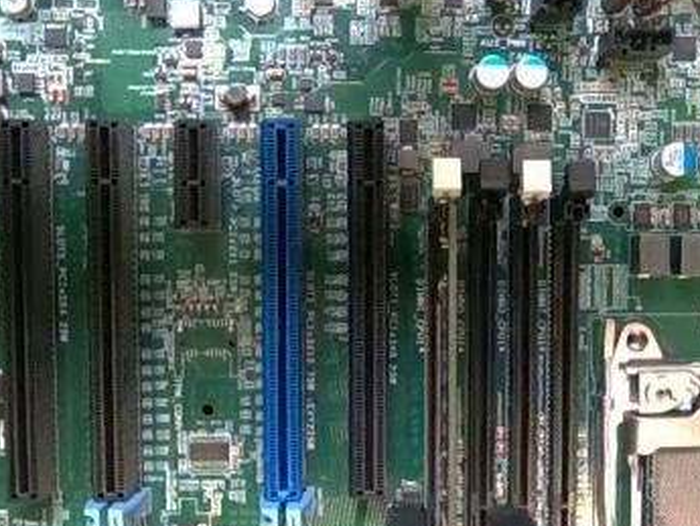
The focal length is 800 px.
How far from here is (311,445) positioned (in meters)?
0.199

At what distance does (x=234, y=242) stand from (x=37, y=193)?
0.048 metres

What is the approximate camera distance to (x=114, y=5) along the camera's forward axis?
200mm

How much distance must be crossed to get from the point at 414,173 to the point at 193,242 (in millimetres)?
57

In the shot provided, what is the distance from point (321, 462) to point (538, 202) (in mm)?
83

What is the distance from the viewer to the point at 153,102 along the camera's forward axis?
7.87 inches

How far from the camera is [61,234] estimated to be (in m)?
0.200

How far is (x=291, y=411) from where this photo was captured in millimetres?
193

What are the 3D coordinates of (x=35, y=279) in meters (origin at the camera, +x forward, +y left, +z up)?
(0.196, 0.075, -0.004)

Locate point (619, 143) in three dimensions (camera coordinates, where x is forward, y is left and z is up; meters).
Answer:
(0.198, -0.068, 0.030)

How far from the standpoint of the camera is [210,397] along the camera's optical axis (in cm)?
19.9

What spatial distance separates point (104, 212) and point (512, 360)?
4.14 inches

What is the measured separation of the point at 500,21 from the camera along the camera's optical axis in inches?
7.82

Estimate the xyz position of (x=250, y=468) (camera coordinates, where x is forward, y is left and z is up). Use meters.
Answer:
(0.199, 0.025, -0.051)

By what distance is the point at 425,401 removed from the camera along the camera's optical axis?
0.648 ft

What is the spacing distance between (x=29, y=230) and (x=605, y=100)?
5.67 inches

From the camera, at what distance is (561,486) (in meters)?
0.195

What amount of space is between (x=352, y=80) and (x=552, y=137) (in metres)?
0.052
